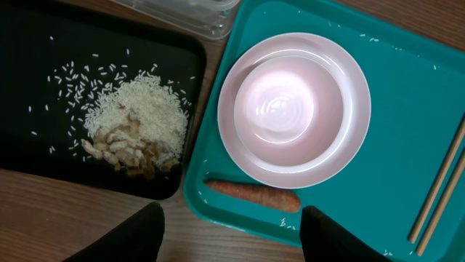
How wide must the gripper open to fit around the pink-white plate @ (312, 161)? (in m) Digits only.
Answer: 0.186
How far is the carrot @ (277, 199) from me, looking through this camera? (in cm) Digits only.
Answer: 29.4
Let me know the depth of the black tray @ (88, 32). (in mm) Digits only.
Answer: 274
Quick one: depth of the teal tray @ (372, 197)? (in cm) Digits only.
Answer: 32.8
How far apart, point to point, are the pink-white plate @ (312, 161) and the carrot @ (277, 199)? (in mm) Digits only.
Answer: 67
